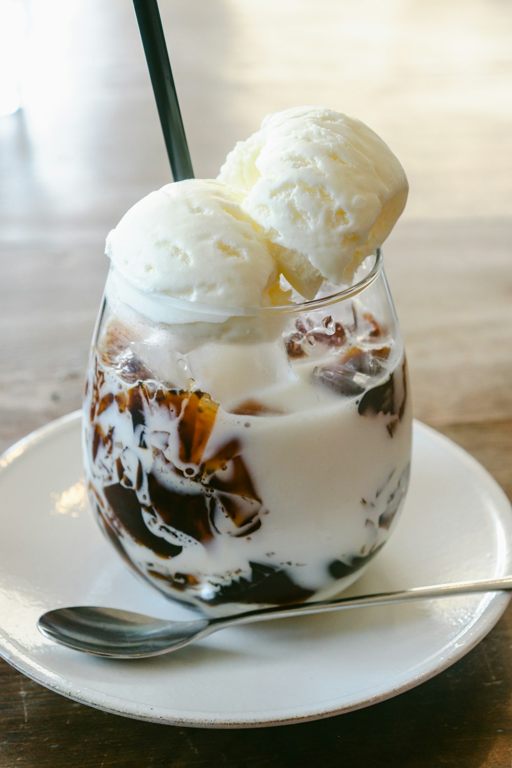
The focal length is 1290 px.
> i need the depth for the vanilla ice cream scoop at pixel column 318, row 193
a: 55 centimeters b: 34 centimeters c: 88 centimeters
b
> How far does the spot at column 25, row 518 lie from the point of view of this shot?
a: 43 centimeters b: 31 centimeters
a
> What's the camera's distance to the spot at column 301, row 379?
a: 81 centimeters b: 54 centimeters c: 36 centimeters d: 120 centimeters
c
